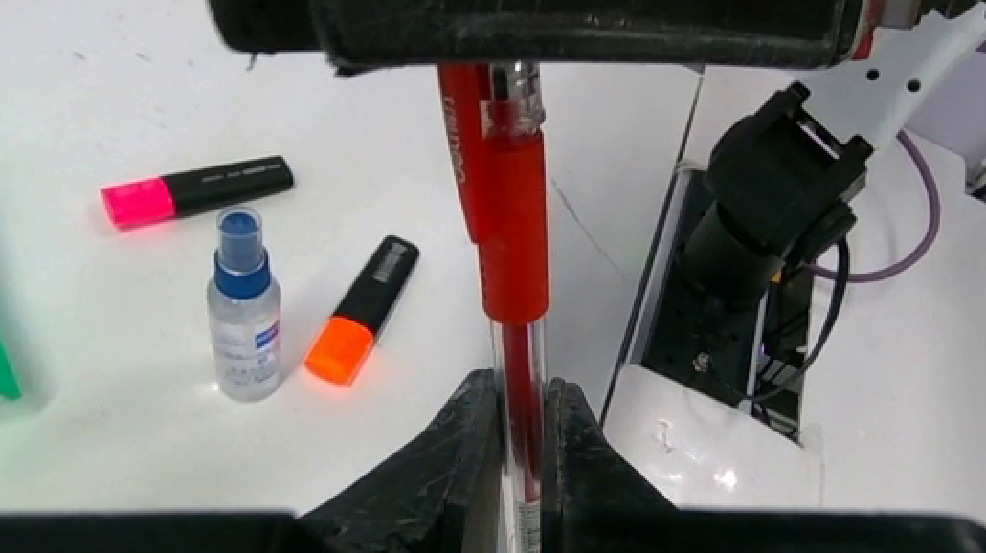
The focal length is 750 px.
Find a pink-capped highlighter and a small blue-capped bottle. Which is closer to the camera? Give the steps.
Pink-capped highlighter: at (182, 194), depth ≈ 43.2 cm
Small blue-capped bottle: at (242, 293), depth ≈ 31.9 cm
Compare the depths: 31.9 < 43.2
Answer: small blue-capped bottle
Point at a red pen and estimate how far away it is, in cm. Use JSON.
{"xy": [493, 102], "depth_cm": 9.0}
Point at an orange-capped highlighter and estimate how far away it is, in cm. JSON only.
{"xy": [339, 351], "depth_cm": 40.6}
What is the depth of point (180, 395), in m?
0.382
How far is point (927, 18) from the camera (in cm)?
38.1
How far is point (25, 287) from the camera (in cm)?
38.8
